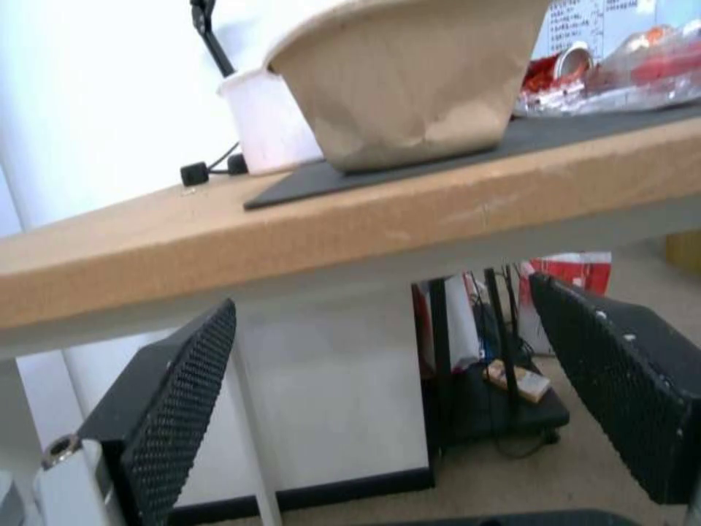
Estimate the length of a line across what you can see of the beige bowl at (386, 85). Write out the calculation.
Actual size ≈ 13.5 cm
Edges: (288, 85), (520, 85)
Apparent size = 520 − 288 = 232 px
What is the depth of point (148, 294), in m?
0.172
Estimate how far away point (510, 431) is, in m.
1.013
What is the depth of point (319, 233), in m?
0.163
